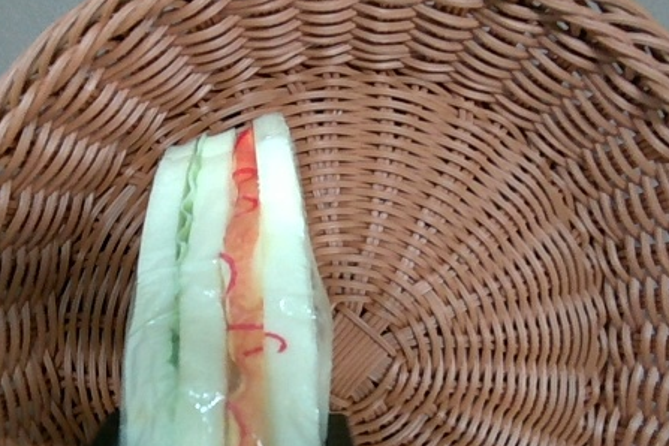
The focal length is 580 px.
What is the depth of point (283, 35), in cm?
19.8
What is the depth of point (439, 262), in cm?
22.5
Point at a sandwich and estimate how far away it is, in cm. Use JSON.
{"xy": [226, 383], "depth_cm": 13.6}
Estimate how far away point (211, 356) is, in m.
0.14
